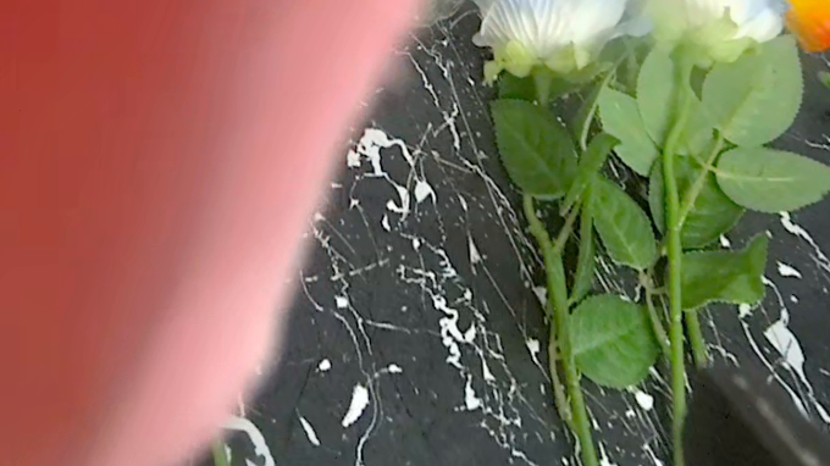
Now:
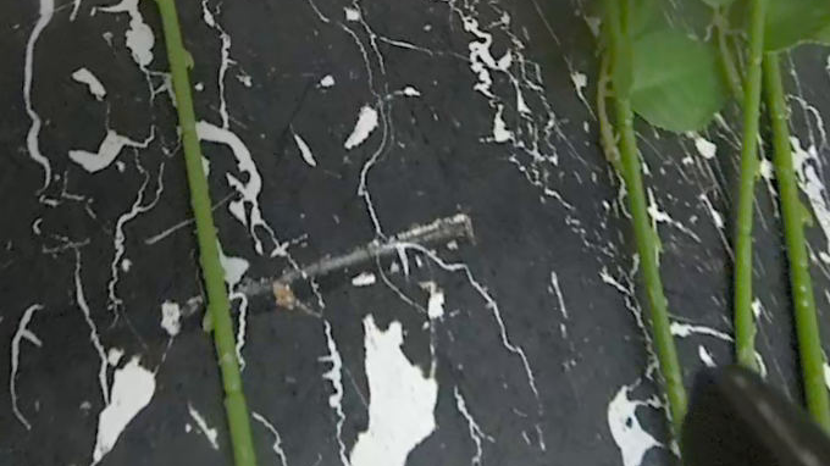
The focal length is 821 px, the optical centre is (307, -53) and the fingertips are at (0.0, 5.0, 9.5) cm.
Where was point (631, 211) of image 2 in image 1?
[586, 465]
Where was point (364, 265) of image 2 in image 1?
out of view
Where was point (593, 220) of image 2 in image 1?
out of view
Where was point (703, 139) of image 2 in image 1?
[642, 392]
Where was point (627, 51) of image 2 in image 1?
[568, 319]
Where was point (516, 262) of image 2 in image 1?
out of view
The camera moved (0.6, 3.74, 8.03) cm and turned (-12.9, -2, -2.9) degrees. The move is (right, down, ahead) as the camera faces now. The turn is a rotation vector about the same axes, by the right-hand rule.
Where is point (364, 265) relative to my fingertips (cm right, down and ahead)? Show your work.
In image 1: out of view, so can't triangulate
Depth ~ 24.4 cm
Right of the camera ~ 1.7 cm
Down from the camera ~ 8.9 cm
From the fingertips = (right, down, depth) - fingertips = (1.7, 8.9, 24.4) - (0.0, 5.0, 9.5) = (1.7, 3.9, 14.9) cm
Between the fingers? no
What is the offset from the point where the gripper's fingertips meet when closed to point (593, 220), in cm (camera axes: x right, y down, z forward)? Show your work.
In image 1: out of view, so can't triangulate
Depth ~ 26.5 cm
Right of the camera ~ 9.3 cm
Down from the camera ~ 8.3 cm
From the fingertips = (right, down, depth) - fingertips = (9.3, 8.3, 26.5) - (0.0, 5.0, 9.5) = (9.3, 3.3, 17.0) cm
Between the fingers? no
